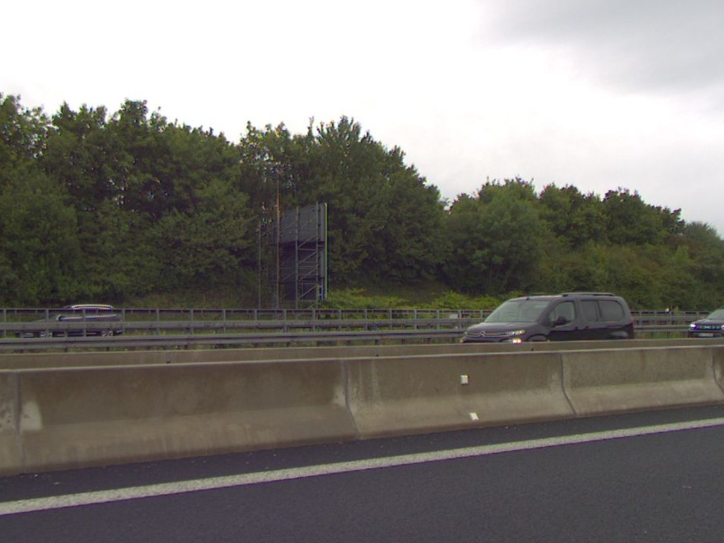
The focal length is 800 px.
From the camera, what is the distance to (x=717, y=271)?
87.3m

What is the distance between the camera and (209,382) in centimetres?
743

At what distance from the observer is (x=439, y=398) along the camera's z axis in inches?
366

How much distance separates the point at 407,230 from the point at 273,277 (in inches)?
584

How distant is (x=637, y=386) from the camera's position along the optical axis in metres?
11.7

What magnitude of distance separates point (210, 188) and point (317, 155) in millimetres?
11158

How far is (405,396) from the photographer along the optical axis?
905 cm

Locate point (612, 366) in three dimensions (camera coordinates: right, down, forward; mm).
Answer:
(3302, 1243, 11552)

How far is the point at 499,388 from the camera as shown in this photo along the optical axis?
10.0m

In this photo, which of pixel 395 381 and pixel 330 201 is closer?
pixel 395 381

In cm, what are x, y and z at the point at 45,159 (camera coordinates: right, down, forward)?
(-1904, -658, 4583)

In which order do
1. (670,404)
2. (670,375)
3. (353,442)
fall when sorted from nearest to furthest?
(353,442) < (670,404) < (670,375)

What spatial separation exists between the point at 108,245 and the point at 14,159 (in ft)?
24.4

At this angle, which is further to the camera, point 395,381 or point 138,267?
point 138,267

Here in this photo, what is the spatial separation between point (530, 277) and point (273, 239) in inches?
1083

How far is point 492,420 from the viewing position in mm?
9533

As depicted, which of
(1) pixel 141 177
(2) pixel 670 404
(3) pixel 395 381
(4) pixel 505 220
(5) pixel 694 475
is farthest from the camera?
(4) pixel 505 220

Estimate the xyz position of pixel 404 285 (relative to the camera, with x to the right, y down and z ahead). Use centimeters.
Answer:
(307, 100, 6312)

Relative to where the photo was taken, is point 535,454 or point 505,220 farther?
point 505,220

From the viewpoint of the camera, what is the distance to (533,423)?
9.44 m

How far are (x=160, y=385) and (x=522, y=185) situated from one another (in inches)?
3004

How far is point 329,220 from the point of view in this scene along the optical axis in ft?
194

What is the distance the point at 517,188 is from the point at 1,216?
52.2m
